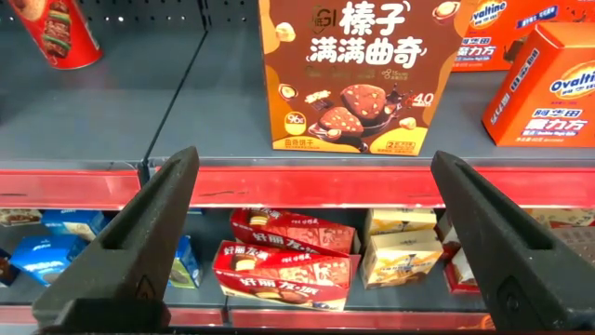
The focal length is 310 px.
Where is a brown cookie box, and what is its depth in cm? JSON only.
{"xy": [353, 74], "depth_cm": 21.9}
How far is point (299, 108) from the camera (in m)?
0.245
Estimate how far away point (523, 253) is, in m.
0.073
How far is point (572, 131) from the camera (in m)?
0.267
